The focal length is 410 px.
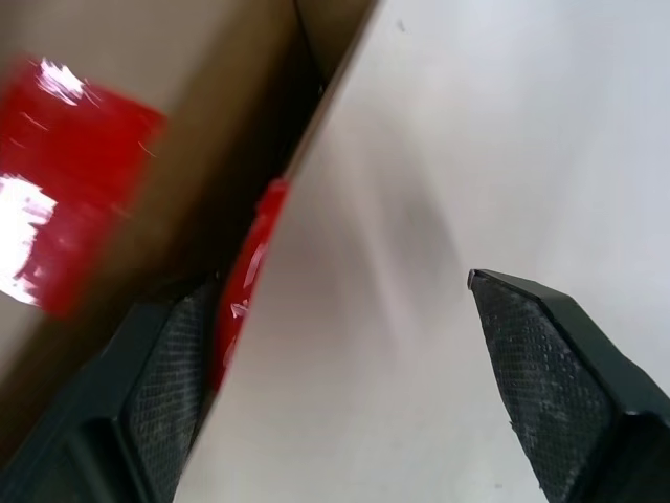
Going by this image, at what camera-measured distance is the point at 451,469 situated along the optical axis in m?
0.108

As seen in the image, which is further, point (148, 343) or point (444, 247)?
point (444, 247)

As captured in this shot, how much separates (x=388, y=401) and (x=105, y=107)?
0.326 ft

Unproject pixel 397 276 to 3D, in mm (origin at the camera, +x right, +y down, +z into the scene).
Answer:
(21, 8, 127)

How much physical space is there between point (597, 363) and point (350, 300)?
72mm

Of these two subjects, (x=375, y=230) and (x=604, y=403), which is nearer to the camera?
(x=604, y=403)

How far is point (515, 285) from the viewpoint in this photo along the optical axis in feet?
0.272

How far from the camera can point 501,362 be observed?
0.086 m

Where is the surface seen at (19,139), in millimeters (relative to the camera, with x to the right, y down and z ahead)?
(-54, -19, 71)

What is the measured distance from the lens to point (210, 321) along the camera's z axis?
0.265 ft

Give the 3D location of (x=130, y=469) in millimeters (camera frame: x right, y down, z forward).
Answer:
(-28, 32, 58)

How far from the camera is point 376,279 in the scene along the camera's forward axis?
0.127 meters

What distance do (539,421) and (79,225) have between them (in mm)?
88

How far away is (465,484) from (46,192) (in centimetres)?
11.6

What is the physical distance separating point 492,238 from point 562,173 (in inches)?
1.27

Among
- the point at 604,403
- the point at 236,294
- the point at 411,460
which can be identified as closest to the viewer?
the point at 604,403

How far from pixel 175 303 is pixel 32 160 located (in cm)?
3.5

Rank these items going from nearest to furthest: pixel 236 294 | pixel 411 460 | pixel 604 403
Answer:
pixel 604 403 < pixel 236 294 < pixel 411 460

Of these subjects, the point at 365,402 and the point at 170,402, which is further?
the point at 365,402

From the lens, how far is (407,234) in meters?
0.131

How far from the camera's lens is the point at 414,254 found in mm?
129

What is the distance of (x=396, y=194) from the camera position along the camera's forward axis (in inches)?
5.30

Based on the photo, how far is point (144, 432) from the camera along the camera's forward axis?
59mm
